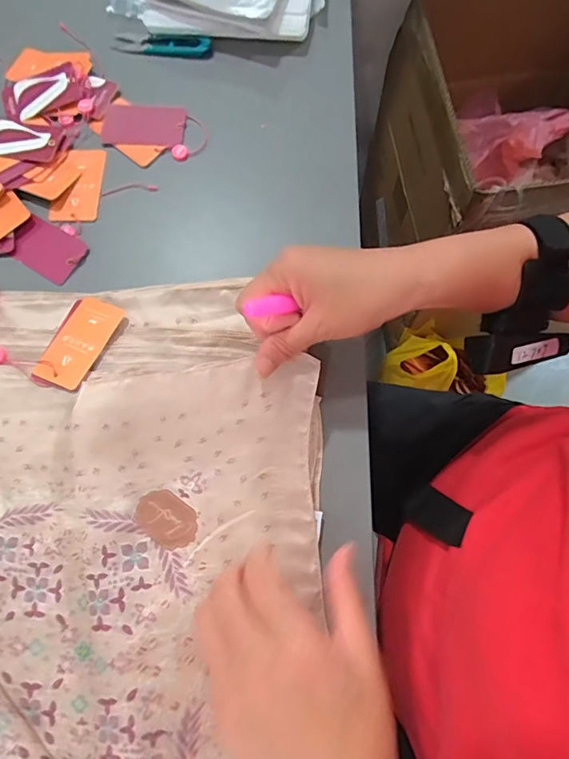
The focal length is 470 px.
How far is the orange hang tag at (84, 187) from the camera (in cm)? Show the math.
Endpoints: (83, 149), (72, 222)
Physical size ≈ 7.0 cm
Size in pixels = √((83 - 72)² + (222 - 149)²) = 74 px
Distance from the camera = focal length × physical size / size in pixels = 470 × 7.0 / 74 = 44.5 cm
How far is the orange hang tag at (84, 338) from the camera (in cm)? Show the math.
Endpoints: (105, 301), (51, 385)
Physical size ≈ 8.4 cm
Size in pixels = √((105 - 51)² + (385 - 301)²) = 100 px
Distance from the camera = focal length × physical size / size in pixels = 470 × 8.4 / 100 = 39.5 cm
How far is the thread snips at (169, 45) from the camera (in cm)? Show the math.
Endpoints: (115, 45), (212, 49)
Physical size ≈ 10.2 cm
Size in pixels = √((212 - 115)² + (49 - 45)²) = 97 px
Distance from the camera = focal length × physical size / size in pixels = 470 × 10.2 / 97 = 49.4 cm
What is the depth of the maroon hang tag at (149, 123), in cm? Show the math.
Endpoints: (102, 123), (185, 127)
Physical size ≈ 8.1 cm
Size in pixels = √((185 - 102)² + (127 - 123)²) = 83 px
Distance from the camera = focal length × physical size / size in pixels = 470 × 8.1 / 83 = 45.9 cm
